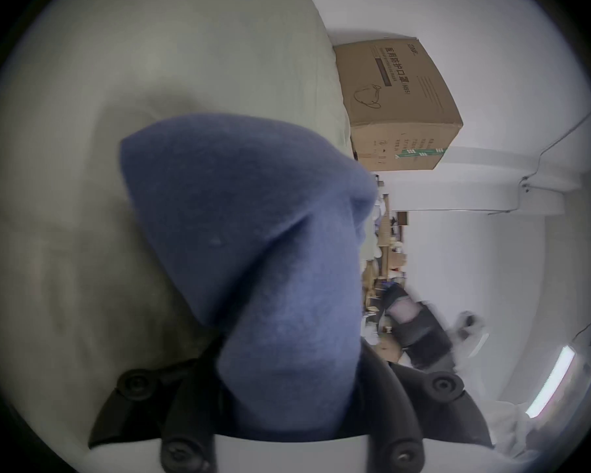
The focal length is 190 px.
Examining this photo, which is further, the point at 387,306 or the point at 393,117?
the point at 393,117

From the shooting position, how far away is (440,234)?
7.404ft

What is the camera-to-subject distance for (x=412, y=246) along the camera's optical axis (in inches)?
95.86

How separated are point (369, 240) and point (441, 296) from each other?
105.20 inches

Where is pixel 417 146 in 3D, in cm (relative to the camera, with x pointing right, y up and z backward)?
(56.7, 41.6, -67.9)

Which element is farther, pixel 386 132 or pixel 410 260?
pixel 410 260

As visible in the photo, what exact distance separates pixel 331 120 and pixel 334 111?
0.219 feet

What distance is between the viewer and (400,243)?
2.444 m

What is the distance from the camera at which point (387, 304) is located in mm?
152

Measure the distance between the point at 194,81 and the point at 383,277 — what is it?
2.244 meters

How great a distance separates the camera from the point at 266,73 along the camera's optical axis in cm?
10.2

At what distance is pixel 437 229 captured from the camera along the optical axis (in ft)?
7.464

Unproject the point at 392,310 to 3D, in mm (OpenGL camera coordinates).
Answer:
(89, -68, -149)

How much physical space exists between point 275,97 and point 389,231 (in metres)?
1.707

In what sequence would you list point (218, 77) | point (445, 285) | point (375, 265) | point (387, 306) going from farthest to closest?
1. point (445, 285)
2. point (375, 265)
3. point (387, 306)
4. point (218, 77)

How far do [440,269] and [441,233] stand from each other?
0.533 metres

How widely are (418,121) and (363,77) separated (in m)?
0.325

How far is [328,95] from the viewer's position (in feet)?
0.983

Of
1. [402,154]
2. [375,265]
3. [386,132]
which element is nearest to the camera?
[386,132]

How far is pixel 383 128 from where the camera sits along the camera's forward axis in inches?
23.48

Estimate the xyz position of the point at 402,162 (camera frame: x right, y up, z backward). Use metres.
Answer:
(0.605, 0.411, -0.884)

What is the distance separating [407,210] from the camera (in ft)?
8.106

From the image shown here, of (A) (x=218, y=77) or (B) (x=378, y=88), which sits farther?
(B) (x=378, y=88)
